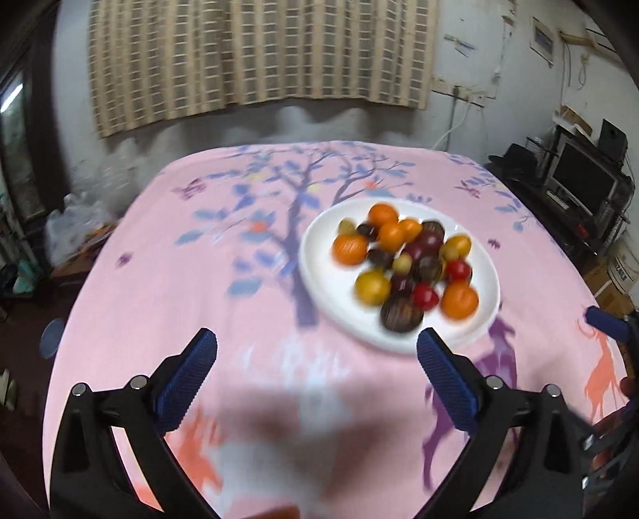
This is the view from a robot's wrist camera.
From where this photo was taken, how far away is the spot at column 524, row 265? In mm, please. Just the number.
309
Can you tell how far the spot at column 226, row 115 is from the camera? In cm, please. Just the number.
82.7
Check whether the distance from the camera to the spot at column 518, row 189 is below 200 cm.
Yes.
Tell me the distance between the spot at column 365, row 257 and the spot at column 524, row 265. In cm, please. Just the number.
29.9
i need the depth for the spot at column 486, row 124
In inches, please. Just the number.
35.7
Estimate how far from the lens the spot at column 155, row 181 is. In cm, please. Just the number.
44.4
